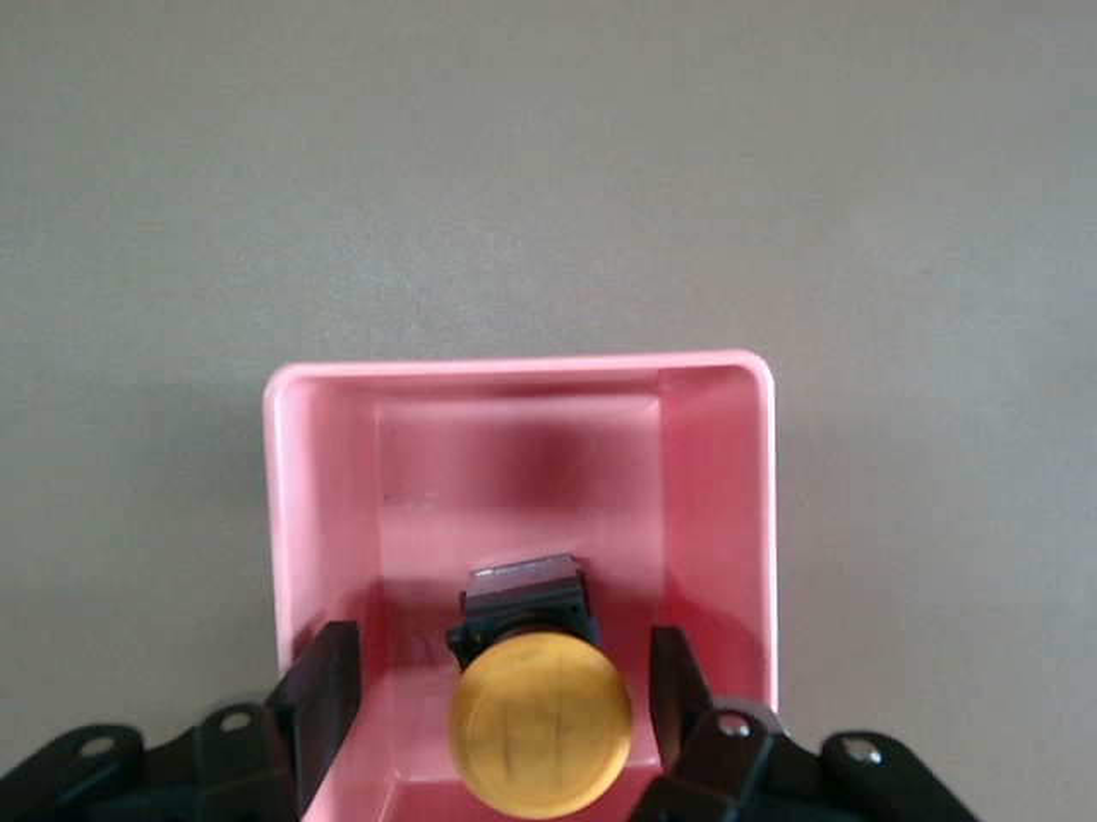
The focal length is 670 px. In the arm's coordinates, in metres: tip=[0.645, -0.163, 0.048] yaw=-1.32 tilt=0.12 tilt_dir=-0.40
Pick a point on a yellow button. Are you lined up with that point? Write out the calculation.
Yellow button: at (540, 720)
Where the gripper would land: (509, 654)
Gap right in the picture ≈ 0.006 m
Gap up in the picture ≈ -0.001 m
Picture right, in the arm's axes = (cos(yaw), sin(yaw)) = (cos(-1.32), sin(-1.32)) = (0.248, -0.969)
Picture up, in the arm's axes = (-sin(yaw), cos(yaw)) = (0.969, 0.248)
Move = gap right × picture right + gap up × picture up = 0.006 × (0.248, -0.969) + (-0.001) × (0.969, 0.248) = (0.001, -0.006) m
New position = tip + move = (0.645, -0.163) + (0.001, -0.006) = (0.646, -0.169) m
Length of the move = √(0.001² + (-0.006)²) = 0.006 m
Lined up (within 0.02 m)? 0.006 < 0.02, so yes
